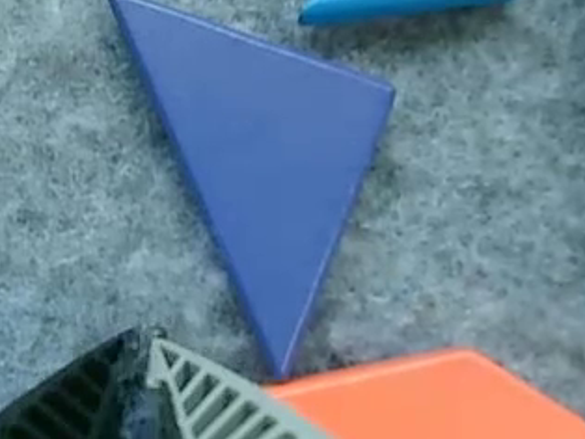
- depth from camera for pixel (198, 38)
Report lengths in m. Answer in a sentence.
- From where the picture was taken, pixel (198, 38) is about 0.128 m away.
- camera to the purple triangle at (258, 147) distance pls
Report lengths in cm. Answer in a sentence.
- Relative to the camera, the purple triangle at (258, 147) sits at a depth of 12.7 cm.
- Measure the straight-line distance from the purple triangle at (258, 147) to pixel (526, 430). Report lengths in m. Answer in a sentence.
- distance from the purple triangle at (258, 147) to pixel (526, 430) is roughly 0.056 m
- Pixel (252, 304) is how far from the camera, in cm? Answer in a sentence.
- Pixel (252, 304) lies at roughly 12.5 cm from the camera.
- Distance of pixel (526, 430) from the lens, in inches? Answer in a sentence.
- The z-distance from the camera to pixel (526, 430) is 4.9 in.
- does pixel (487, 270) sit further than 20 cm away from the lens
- No.
